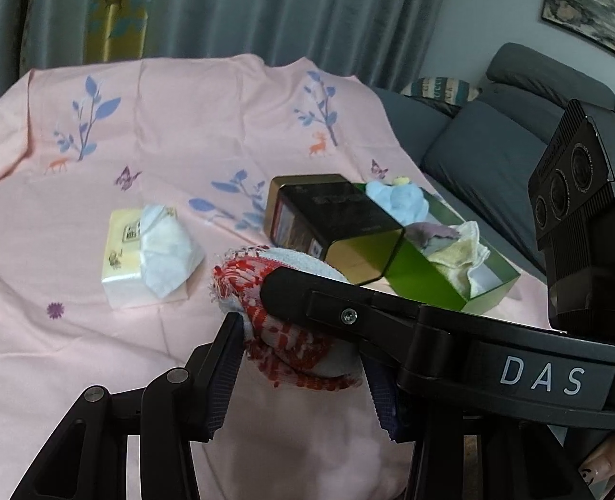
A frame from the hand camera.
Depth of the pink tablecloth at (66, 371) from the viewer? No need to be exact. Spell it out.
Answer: Nineteen centimetres.
